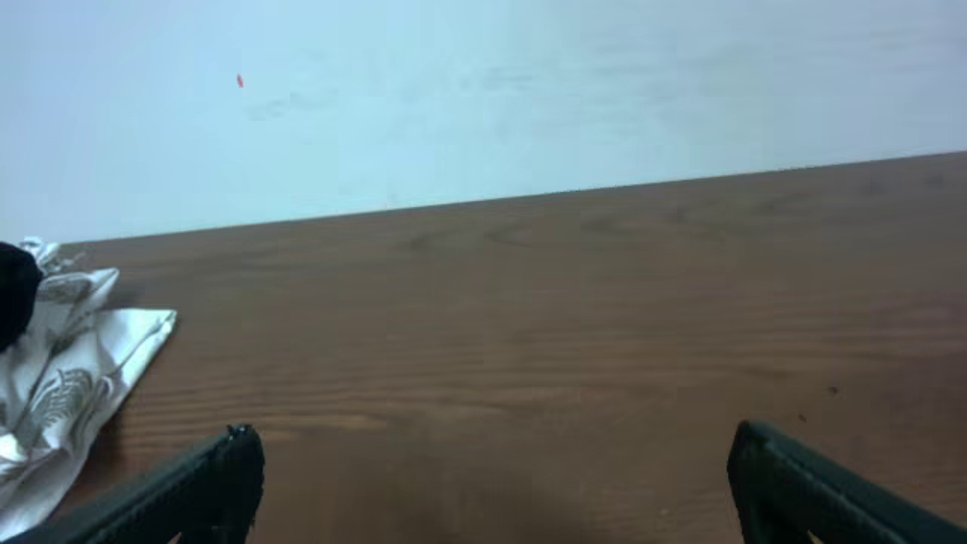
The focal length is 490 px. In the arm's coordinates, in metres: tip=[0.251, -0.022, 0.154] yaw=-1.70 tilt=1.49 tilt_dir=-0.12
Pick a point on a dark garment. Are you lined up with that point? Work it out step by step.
Dark garment: at (21, 274)
Going straight down, the gripper lands: below the image
Gap right in the image ≈ -0.306 m
Gap up in the image ≈ 0.206 m
Image right, in the arm's axes = (cos(yaw), sin(yaw)) = (cos(-1.70), sin(-1.70)) = (-0.129, -0.992)
Image up, in the arm's axes = (-sin(yaw), cos(yaw)) = (0.992, -0.129)
Move = gap right × image right + gap up × image up = -0.306 × (-0.129, -0.992) + 0.206 × (0.992, -0.129) = (0.244, 0.277) m
Goal = tip + move = (0.251, -0.022) + (0.244, 0.277) = (0.495, 0.255) m
Distance to move = √(0.244² + 0.277²) = 0.369 m
Lined up (within 0.02 m)? 0.369 ≥ 0.02, so no
